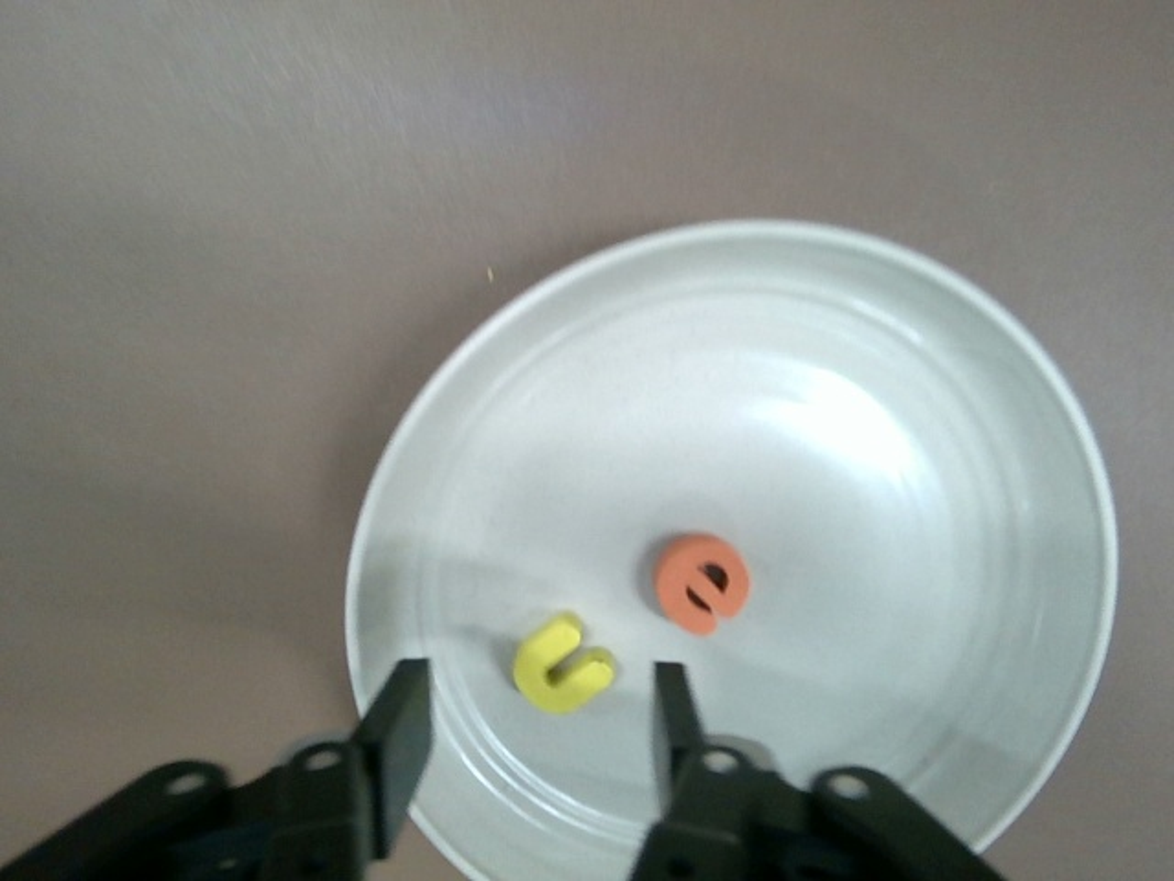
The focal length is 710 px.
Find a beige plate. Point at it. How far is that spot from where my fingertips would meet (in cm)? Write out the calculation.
Where the fingertips would meet: pixel (544, 701), depth ≈ 16.4 cm
Beige plate: pixel (826, 423), depth ≈ 19.2 cm
Ahead = object depth - fingertip depth = 19.2 - 16.4 = 2.8 cm
Right of the fingertips ≈ 7.4 cm
Down from the fingertips ≈ -6.5 cm
Total distance = sqrt(ahead^2 + right^2 + down^2) = sqrt(2.8^2 + 7.4^2 + (-6.5)^2) = 10.2 cm
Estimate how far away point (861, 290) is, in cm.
17.6
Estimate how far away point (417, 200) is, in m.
0.181
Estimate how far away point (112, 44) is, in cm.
17.1
